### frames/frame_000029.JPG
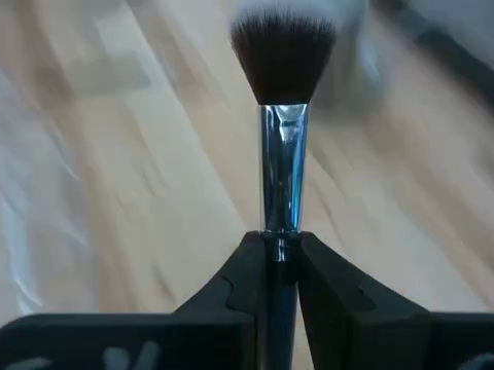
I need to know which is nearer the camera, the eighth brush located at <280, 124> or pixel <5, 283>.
The eighth brush located at <280, 124>, I think.

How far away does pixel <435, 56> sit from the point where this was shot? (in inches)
Pixel <435, 56> sits about 12.9 inches away.

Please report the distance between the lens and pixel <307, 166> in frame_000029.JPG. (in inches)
Maybe 11.3 inches.

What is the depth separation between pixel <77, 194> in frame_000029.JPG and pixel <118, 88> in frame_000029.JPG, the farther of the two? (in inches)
Close to 2.3 inches.

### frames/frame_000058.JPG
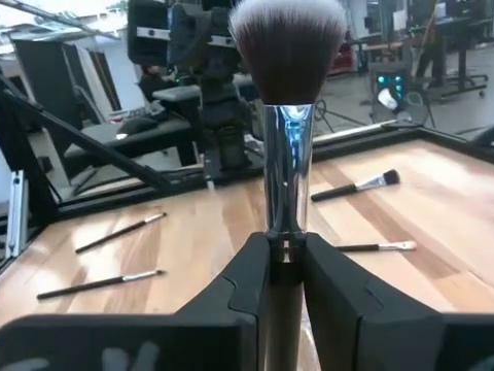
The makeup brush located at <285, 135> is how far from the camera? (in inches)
Estimated at 3.5 inches.

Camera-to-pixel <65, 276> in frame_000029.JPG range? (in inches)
Depth: 10.4 inches.

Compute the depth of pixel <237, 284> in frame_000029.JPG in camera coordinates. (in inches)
Looks like 2.7 inches.

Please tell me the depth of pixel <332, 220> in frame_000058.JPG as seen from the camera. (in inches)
Estimated at 16.6 inches.

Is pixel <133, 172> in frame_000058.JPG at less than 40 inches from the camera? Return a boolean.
True

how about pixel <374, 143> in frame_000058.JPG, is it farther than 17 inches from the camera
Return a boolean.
True

